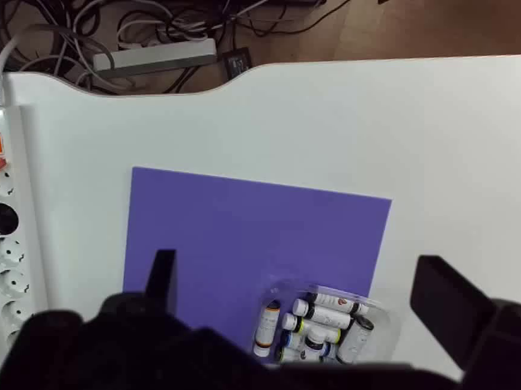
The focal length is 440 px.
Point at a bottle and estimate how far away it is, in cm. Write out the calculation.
Pixel: (323, 315)
Edge pixels: (293, 306), (349, 323)
Span in the image = sqrt((349 - 293)^2 + (323 - 306)^2) = 59 px
True span: about 7.7 cm
Depth = focal length * true span / span in the image = 440 * 7.7 / 59 = 57.4 cm
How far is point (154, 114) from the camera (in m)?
0.517
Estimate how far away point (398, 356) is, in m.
0.642
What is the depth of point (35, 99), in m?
0.509
